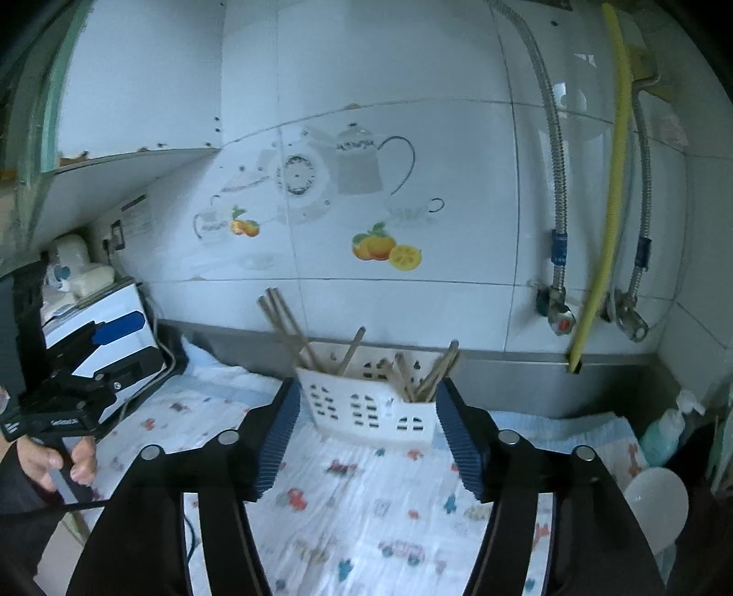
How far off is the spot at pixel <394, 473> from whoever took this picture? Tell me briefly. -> Close to 13.6 inches.
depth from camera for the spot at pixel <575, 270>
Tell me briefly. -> Roughly 12.1 inches.
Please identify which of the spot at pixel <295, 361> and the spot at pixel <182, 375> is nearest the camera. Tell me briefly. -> Looks like the spot at pixel <295, 361>.
